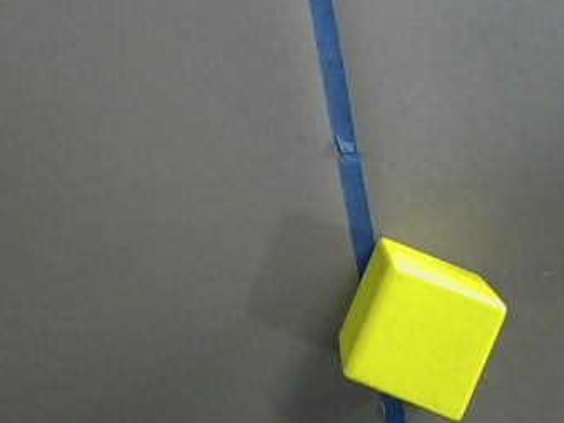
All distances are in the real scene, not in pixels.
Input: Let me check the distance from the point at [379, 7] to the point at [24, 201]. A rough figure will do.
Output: 18 cm
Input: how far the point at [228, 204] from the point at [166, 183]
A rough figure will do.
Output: 3 cm
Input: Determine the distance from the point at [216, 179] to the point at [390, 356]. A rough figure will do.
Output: 11 cm
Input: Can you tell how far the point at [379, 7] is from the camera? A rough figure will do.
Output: 33 cm
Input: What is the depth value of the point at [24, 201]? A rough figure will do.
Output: 35 cm
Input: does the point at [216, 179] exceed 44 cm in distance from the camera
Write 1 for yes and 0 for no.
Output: 0
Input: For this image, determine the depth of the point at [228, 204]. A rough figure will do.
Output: 34 cm
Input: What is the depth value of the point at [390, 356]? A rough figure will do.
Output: 30 cm
